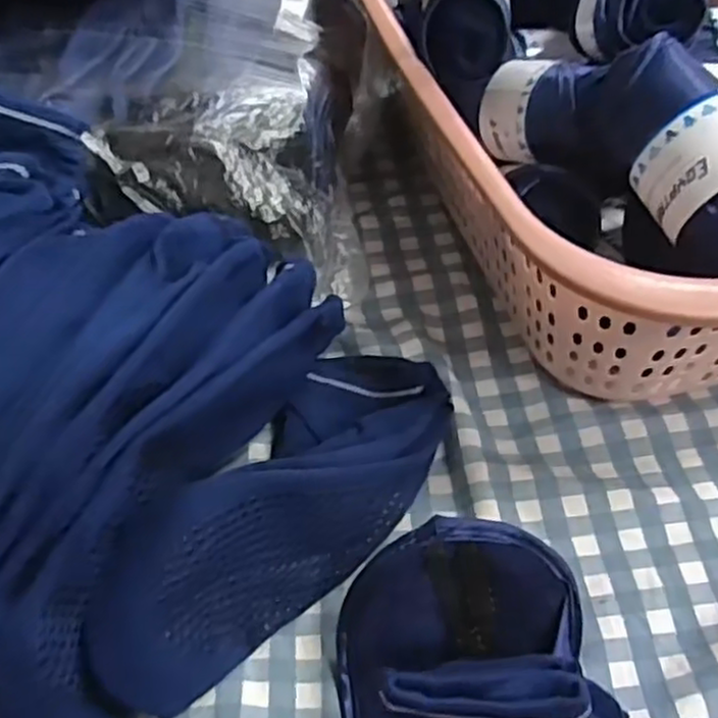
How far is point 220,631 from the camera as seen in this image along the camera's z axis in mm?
268

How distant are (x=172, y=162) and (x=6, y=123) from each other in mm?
67

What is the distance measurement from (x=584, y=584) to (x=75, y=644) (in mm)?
190

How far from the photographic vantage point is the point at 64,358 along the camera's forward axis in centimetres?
26.2

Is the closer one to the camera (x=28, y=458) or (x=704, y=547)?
(x=28, y=458)

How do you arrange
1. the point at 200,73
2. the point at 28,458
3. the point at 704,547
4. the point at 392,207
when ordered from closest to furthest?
the point at 28,458, the point at 704,547, the point at 200,73, the point at 392,207

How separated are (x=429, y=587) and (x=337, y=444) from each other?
0.231ft

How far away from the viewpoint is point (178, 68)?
382mm

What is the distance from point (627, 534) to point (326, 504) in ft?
0.420

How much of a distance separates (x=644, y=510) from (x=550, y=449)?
0.049 meters

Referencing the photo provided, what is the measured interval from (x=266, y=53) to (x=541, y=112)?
0.149 metres

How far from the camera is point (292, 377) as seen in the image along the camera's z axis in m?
0.323

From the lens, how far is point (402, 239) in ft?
1.426

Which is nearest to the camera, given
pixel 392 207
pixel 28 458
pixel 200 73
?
pixel 28 458

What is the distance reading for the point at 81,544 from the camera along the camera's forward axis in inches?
9.36

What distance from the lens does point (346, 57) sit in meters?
0.425

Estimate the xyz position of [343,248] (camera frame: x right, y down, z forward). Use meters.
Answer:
(-0.006, -0.050, 0.373)

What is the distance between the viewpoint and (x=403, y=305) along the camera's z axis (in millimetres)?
397

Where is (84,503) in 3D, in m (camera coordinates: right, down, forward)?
(-0.087, 0.049, 0.240)

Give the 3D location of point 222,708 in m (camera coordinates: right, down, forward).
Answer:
(-0.049, 0.130, 0.262)

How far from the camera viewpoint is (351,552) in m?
0.296

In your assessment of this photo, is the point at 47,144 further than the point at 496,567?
Yes
